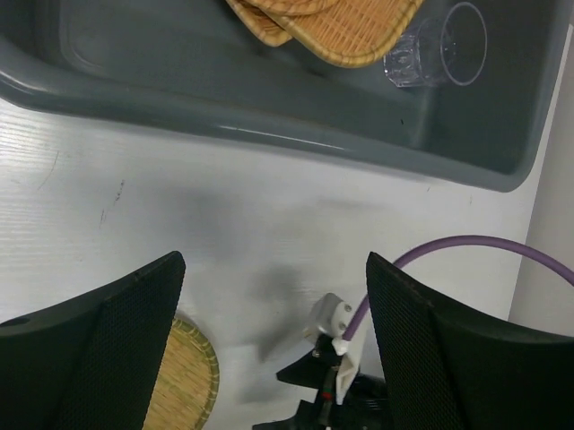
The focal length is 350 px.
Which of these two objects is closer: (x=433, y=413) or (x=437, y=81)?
(x=433, y=413)

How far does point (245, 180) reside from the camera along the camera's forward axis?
0.374 m

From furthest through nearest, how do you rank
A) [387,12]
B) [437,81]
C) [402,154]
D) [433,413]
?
[437,81]
[387,12]
[402,154]
[433,413]

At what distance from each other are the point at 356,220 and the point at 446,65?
0.212 metres

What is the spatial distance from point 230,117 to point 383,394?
0.262 metres

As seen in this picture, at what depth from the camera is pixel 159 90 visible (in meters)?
0.188

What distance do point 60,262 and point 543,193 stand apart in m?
0.852

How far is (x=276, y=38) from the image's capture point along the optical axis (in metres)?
0.315

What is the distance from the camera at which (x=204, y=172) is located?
1.147 feet

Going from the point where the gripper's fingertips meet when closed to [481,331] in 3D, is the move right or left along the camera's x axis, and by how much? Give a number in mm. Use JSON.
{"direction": "right", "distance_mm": 44}

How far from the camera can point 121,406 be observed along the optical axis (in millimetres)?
93

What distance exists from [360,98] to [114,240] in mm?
319

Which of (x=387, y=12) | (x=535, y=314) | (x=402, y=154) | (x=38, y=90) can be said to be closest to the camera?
(x=38, y=90)

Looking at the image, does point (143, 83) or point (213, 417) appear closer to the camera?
point (143, 83)

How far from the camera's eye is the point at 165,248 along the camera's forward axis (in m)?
0.343

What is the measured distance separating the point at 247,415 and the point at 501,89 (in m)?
0.504

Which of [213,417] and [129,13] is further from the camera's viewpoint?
[213,417]

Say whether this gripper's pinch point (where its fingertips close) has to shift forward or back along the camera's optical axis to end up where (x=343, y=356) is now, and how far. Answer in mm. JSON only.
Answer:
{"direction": "forward", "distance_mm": 128}

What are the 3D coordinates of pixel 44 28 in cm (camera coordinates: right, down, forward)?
(-17.8, -14.0, 25.6)

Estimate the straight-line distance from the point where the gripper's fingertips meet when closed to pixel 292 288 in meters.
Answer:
0.292

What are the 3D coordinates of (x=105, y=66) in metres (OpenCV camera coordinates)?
(-0.148, -0.124, 0.284)

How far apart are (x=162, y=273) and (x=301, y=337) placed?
0.365 m

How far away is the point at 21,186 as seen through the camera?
0.903 ft

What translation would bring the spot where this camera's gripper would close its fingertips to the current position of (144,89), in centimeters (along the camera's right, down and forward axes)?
(-6.8, -8.4, 3.4)

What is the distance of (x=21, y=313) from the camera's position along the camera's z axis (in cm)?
29.0

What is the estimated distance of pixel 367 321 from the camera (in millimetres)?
293

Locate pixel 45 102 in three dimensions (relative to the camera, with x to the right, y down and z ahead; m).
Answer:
(-0.112, -0.054, 0.161)
